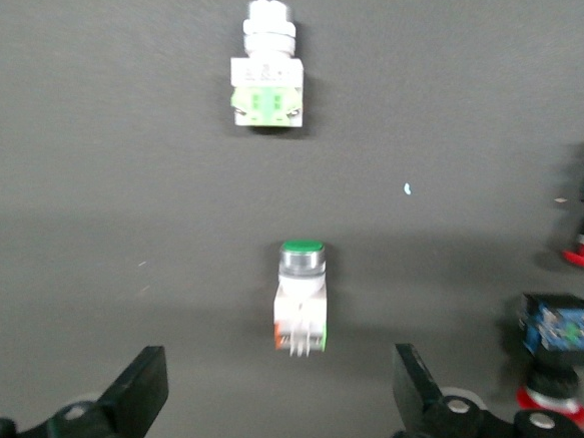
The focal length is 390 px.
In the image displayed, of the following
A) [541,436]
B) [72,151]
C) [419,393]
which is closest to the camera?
[541,436]

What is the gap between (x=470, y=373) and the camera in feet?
0.852

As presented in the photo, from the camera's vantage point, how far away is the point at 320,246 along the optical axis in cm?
23.1

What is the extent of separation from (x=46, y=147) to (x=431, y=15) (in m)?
0.246

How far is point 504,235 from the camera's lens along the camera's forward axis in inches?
9.45

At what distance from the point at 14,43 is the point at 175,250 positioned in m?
0.155

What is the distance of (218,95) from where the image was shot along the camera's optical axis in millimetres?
236

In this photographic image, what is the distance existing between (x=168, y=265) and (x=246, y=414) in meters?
0.121

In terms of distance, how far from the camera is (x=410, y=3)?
21.9 centimetres

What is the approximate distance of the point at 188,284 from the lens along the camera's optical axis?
260 millimetres

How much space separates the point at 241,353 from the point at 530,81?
0.819 feet

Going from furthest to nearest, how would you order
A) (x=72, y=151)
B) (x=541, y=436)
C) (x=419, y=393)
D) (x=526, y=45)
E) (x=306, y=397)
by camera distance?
1. (x=306, y=397)
2. (x=72, y=151)
3. (x=526, y=45)
4. (x=419, y=393)
5. (x=541, y=436)

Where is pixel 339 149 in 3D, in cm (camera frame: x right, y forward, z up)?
(2.9, 23.7, 4.2)

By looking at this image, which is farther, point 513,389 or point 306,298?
point 513,389

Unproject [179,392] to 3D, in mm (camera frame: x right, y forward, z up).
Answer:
(-80, 276, -123)

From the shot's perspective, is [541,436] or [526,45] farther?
[526,45]

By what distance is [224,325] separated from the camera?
0.264m

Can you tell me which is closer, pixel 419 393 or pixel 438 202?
pixel 419 393

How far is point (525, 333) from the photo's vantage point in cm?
24.0

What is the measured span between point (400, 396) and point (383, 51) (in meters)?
0.184

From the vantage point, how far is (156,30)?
230 mm

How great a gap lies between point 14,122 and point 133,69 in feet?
0.275

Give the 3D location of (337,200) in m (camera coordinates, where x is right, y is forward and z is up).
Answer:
(0.028, 0.243, 0.011)
